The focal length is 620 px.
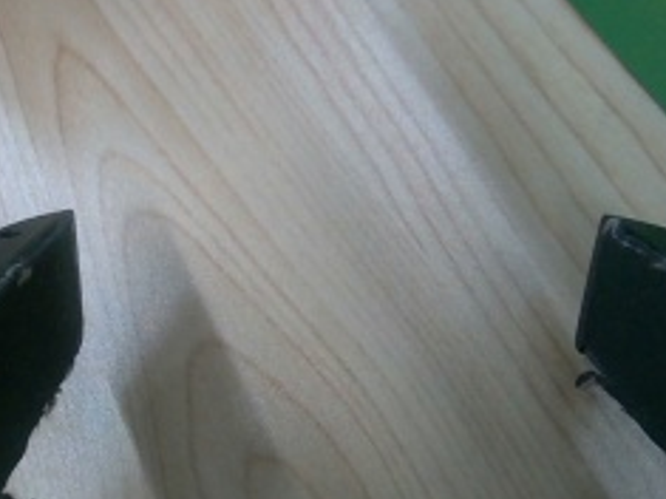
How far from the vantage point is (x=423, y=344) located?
0.367ft

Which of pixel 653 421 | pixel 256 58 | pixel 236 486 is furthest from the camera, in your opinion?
pixel 256 58

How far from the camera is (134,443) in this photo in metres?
0.106

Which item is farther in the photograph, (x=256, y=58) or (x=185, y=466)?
(x=256, y=58)

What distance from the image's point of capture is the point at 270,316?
4.46 inches

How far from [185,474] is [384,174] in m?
0.066

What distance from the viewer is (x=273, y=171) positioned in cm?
12.2

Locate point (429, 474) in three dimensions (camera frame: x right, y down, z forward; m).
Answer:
(0.016, 0.037, 0.105)

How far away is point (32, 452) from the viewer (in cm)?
10.5

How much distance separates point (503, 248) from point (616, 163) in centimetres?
2.8

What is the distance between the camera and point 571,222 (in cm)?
11.9

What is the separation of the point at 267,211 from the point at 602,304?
0.060 m

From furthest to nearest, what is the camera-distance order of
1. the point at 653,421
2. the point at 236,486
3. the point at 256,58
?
the point at 256,58, the point at 236,486, the point at 653,421

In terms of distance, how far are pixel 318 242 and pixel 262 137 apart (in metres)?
0.025

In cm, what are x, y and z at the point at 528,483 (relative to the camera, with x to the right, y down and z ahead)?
(3.1, 3.8, 10.5)

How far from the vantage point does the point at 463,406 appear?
0.109 metres

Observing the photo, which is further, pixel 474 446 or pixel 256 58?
pixel 256 58

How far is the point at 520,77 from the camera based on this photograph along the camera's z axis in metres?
0.128

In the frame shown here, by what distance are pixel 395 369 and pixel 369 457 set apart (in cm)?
1.5

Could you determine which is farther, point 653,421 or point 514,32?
point 514,32

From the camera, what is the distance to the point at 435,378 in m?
0.110

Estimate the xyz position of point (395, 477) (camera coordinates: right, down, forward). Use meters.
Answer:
(0.010, 0.038, 0.105)

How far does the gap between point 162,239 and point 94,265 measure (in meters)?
0.014
